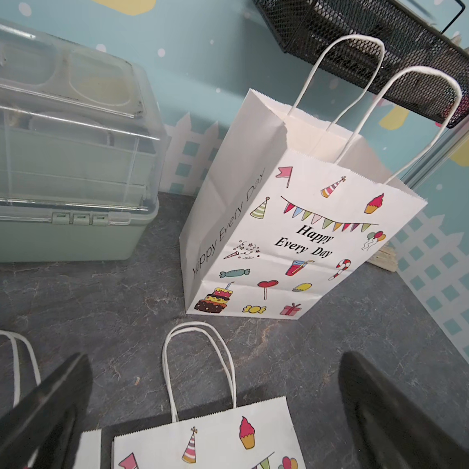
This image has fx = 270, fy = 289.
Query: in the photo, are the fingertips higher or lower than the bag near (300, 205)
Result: lower
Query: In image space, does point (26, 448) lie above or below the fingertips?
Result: below
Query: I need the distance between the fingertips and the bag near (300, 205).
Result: approximately 23.1 cm
